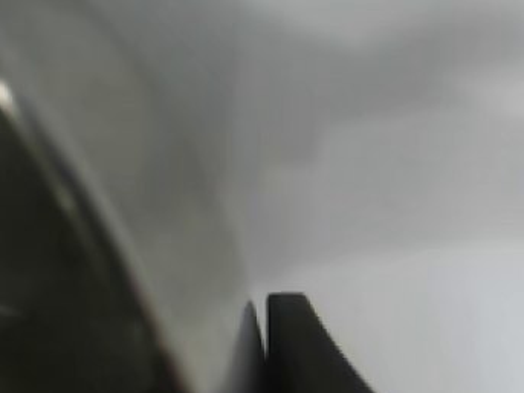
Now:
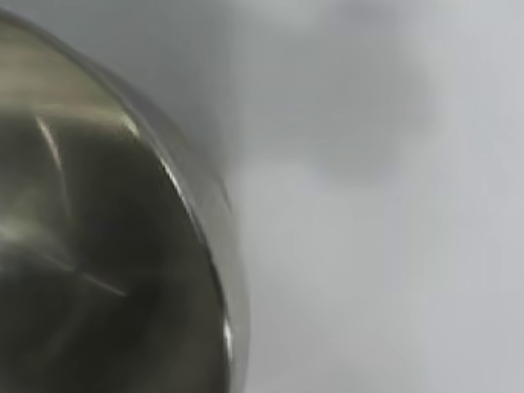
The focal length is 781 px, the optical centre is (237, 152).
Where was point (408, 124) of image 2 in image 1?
out of view
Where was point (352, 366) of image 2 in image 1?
out of view
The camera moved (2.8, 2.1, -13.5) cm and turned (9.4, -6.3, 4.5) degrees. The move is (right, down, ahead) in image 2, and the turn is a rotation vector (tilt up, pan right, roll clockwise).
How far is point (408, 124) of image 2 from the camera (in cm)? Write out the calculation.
Same point in image 1: out of view, so can't triangulate
Estimated depth: about 17.5 cm
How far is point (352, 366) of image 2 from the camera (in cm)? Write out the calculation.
Same point in image 1: out of view, so can't triangulate
Estimated depth: about 18.2 cm
